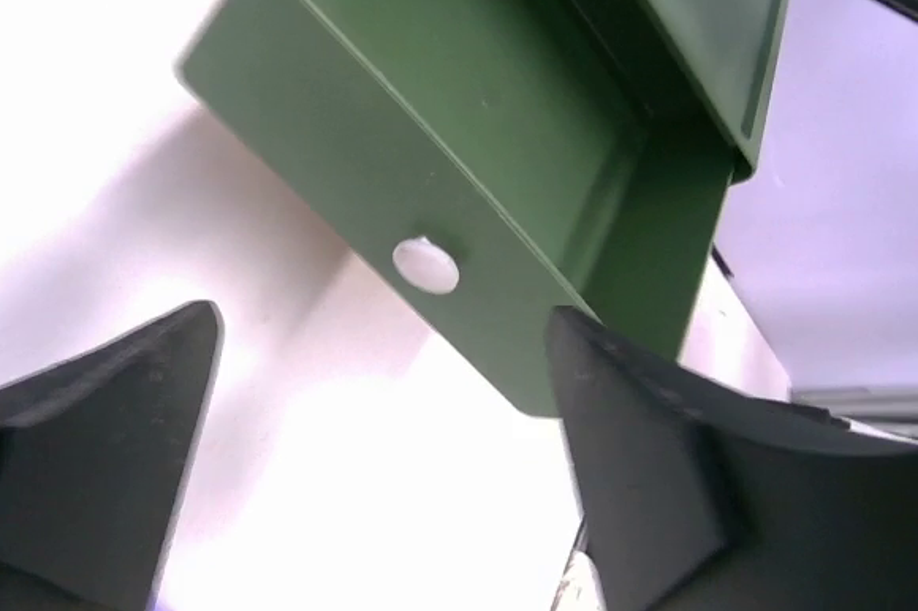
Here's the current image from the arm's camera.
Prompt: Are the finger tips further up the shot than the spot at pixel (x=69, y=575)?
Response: yes

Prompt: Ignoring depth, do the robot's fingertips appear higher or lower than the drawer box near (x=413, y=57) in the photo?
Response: lower

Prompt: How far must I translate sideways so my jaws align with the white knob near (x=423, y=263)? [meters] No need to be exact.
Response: right by 0.01

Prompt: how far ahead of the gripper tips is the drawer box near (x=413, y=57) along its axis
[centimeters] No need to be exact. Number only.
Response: 13

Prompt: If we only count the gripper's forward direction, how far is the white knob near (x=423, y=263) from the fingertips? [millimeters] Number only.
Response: 34

